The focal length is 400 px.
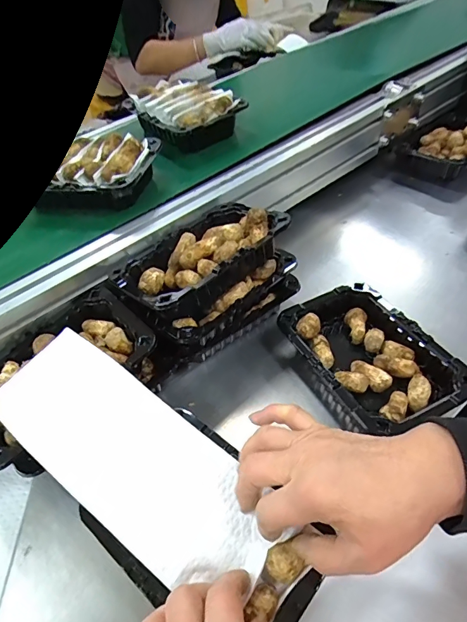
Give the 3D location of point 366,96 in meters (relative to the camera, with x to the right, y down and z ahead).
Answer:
(0.218, -0.351, 0.678)

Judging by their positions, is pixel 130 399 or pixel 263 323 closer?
pixel 130 399

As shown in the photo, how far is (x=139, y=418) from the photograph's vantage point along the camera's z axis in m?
0.350

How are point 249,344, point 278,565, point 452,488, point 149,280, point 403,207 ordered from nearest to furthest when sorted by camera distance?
point 452,488, point 278,565, point 149,280, point 249,344, point 403,207

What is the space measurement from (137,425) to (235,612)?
6.68 inches

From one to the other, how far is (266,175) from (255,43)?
2.605 ft

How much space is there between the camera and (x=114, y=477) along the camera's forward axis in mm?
320

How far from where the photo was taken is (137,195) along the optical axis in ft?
1.633

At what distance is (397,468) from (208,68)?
4.023 feet

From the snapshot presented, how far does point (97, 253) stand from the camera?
0.460 meters

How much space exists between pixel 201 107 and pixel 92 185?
0.203 metres

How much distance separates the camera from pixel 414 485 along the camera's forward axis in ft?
0.763

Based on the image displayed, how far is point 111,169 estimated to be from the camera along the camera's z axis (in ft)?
1.551

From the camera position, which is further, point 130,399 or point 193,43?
point 193,43

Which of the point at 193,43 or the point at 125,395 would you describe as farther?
the point at 193,43

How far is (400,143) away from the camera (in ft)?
2.327

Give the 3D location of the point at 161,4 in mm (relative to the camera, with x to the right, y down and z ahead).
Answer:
(-214, -903, 1233)

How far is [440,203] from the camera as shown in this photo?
66.6cm

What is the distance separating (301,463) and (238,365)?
0.709ft

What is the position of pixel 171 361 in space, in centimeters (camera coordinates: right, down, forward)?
(-6.8, 5.6, 43.0)

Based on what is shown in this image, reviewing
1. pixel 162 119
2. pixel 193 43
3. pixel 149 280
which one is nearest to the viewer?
pixel 149 280

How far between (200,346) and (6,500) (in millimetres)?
247

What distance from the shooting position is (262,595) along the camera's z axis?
272mm
